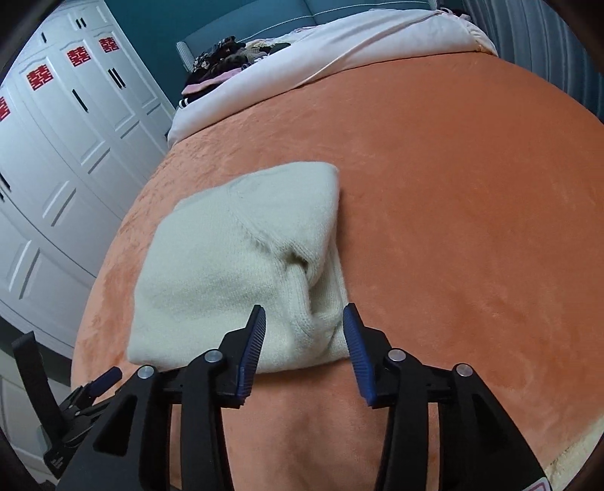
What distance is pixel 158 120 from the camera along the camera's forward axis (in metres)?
1.44

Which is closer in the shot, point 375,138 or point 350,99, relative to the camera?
point 375,138

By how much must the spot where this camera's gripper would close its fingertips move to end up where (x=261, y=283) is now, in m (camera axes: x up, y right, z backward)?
(0.015, -0.033, -0.047)

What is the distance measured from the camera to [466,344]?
0.14m

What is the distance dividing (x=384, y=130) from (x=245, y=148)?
31.5 centimetres

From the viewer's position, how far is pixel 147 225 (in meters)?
0.47

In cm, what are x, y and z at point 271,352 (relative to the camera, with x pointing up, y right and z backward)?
(-7.0, -2.3, -15.6)

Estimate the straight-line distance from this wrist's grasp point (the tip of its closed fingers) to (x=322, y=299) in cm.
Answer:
5.8

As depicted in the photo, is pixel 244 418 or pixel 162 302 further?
pixel 162 302

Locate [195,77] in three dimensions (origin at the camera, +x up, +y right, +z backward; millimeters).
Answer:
(950, -581, -893)

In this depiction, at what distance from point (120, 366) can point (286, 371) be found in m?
0.29

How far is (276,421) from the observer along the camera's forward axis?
160 millimetres

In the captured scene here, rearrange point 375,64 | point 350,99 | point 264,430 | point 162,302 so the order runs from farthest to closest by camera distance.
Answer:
1. point 375,64
2. point 350,99
3. point 162,302
4. point 264,430

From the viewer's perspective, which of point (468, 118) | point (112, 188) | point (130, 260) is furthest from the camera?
point (112, 188)

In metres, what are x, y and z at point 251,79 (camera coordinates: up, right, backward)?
(0.665, -0.197, -0.694)

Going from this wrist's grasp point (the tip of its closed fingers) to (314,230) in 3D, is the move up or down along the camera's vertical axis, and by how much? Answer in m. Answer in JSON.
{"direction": "up", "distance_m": 0.055}

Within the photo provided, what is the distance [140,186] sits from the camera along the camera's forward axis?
1274mm

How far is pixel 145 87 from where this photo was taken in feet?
4.12

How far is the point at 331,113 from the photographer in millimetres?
455

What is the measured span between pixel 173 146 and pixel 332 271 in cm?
106.5

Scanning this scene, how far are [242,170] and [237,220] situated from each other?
258 mm

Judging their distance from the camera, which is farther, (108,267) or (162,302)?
(108,267)

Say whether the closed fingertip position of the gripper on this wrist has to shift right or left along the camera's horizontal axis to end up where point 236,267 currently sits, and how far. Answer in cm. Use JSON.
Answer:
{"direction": "left", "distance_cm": 5.6}

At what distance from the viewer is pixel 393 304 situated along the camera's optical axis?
18.6 cm

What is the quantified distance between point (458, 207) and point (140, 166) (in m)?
1.79

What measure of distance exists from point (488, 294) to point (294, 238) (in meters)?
0.17

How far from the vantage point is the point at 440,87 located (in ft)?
1.32
